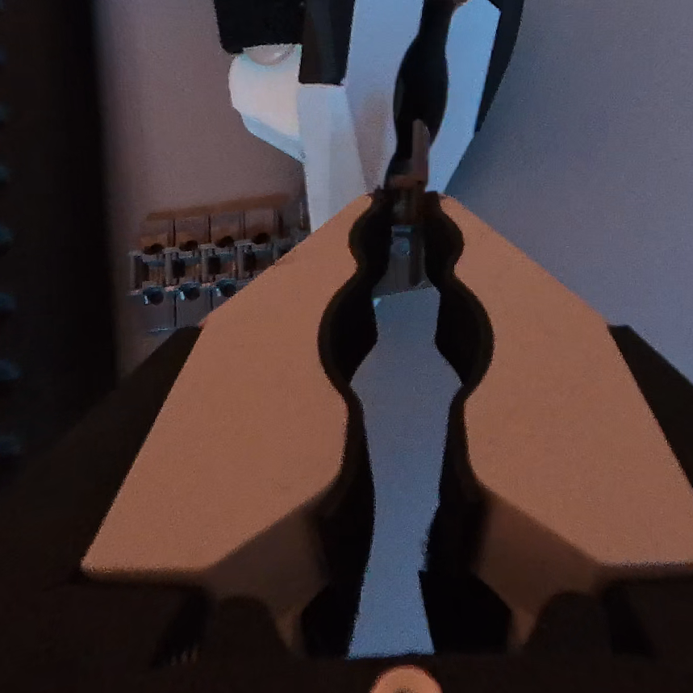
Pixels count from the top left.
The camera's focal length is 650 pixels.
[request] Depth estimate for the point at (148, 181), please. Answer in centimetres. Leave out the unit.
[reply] 23.4
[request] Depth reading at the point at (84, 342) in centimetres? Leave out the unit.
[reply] 21.7
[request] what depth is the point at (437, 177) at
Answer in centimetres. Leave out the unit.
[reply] 18.9
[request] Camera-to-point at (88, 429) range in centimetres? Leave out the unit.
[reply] 8.5
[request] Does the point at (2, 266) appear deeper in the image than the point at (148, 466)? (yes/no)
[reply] yes
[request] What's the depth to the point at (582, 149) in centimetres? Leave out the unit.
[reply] 21.5
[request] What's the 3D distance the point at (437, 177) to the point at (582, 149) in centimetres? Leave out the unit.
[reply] 6.5
